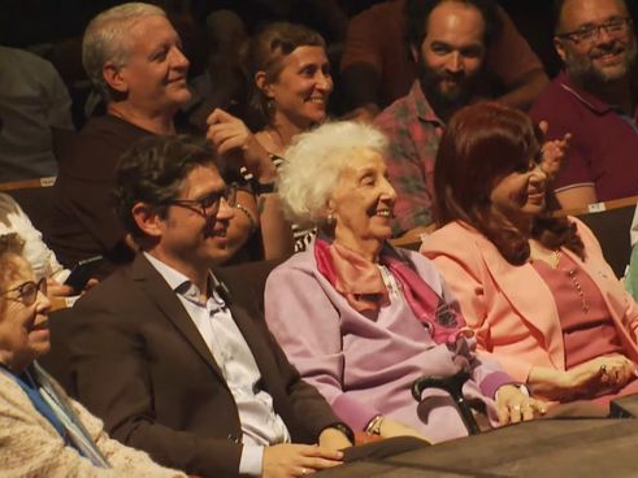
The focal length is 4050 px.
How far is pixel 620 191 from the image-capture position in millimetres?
12436

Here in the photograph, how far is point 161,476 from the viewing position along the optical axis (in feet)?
25.8

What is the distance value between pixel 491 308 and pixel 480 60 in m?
2.52

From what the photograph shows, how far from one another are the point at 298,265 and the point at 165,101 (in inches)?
63.1

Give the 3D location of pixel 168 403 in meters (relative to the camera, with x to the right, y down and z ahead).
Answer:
(-0.32, 0.35, 8.62)

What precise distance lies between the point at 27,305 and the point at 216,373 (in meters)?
1.02

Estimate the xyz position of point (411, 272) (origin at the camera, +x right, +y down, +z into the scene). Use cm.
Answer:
(23, 8, 994)

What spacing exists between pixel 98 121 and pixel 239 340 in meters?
1.94

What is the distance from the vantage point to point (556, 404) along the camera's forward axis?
9.81 m

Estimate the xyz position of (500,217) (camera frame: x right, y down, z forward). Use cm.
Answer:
(47, -6, 1038)

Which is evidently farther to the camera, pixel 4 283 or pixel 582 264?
pixel 582 264

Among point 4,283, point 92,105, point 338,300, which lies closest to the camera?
point 4,283

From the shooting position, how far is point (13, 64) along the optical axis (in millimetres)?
12433

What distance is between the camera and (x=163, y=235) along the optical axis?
9012mm

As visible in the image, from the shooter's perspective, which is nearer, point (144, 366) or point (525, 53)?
point (144, 366)

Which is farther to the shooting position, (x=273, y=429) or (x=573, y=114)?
(x=573, y=114)

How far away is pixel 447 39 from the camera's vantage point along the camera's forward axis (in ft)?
41.2

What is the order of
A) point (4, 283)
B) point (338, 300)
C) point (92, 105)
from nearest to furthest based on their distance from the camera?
1. point (4, 283)
2. point (338, 300)
3. point (92, 105)

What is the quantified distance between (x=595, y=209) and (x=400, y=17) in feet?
6.81

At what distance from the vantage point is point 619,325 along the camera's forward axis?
10.4m

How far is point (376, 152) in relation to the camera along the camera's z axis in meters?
10.0

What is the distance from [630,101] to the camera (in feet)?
42.9

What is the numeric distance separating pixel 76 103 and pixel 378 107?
993mm
